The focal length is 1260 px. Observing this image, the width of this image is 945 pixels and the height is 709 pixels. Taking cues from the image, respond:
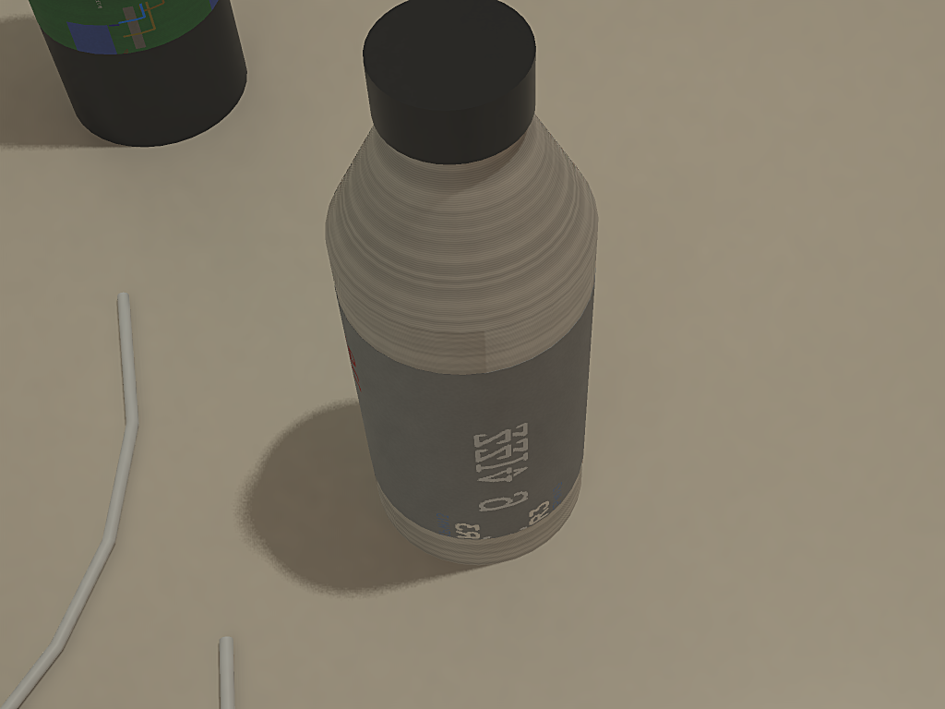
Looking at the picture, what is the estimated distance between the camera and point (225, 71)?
1.344ft

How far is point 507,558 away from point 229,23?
199 mm

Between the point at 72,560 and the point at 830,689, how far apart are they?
7.65 inches

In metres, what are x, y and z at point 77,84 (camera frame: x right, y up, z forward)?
(-0.125, 0.085, 0.398)

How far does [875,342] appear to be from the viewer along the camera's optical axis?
0.358 m

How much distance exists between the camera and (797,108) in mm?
412

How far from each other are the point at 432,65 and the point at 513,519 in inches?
5.06

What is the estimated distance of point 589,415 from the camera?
0.348m

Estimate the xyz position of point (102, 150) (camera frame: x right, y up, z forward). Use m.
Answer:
(-0.122, 0.067, 0.414)

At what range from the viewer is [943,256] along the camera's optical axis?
1.230 ft

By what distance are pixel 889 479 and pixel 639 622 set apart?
0.259ft

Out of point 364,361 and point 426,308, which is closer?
point 426,308

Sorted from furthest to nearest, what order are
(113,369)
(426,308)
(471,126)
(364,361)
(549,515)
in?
(113,369)
(549,515)
(364,361)
(426,308)
(471,126)

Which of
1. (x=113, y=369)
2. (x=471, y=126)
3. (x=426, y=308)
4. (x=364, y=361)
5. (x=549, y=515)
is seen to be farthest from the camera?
(x=113, y=369)

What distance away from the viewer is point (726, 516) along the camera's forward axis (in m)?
0.329

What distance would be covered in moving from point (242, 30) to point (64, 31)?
8.0cm

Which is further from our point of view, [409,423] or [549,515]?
[549,515]

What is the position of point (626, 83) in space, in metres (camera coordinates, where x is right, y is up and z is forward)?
(0.052, 0.091, 0.422)

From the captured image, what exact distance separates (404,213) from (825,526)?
15.8cm

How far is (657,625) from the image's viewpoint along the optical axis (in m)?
0.313

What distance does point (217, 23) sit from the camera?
396mm

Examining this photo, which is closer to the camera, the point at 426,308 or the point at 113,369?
the point at 426,308

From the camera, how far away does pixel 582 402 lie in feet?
0.959
